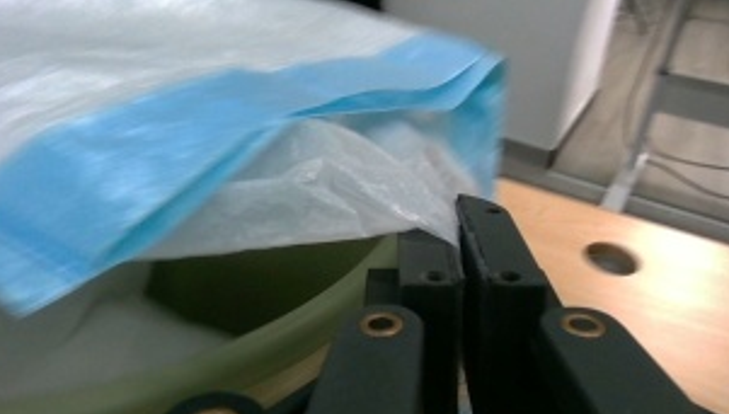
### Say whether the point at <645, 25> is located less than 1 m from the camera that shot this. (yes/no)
No

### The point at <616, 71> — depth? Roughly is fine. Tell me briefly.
The camera depth at the point at <616, 71> is 2.7 m.

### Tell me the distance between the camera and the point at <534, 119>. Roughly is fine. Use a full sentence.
The distance between the lens and the point at <534, 119> is 1.8 m.

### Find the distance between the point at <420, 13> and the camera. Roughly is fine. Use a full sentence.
The range from the camera to the point at <420, 13> is 1.8 m.

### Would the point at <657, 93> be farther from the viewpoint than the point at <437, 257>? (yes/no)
Yes

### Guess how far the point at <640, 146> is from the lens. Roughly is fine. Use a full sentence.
The distance between the lens and the point at <640, 146> is 1.8 m.

